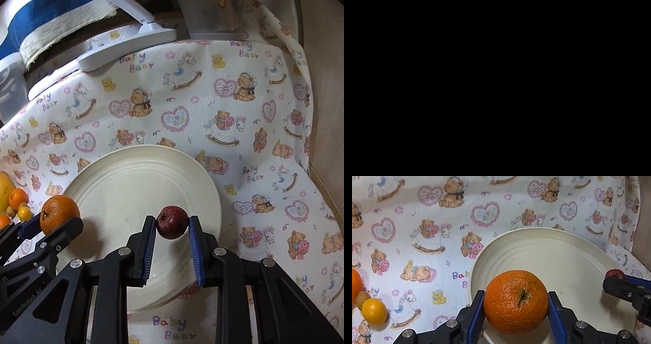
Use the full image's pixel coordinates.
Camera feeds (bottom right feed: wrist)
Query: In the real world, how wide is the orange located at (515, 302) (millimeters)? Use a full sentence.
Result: To grasp the orange located at (515, 302), the gripper must open about 44 millimeters.
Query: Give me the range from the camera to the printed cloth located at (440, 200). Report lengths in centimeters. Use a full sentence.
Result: From the lens, the printed cloth located at (440, 200) is about 14.8 centimeters away.
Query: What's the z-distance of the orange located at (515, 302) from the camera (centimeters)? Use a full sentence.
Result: From the viewpoint of this photo, the orange located at (515, 302) is 9.3 centimeters away.
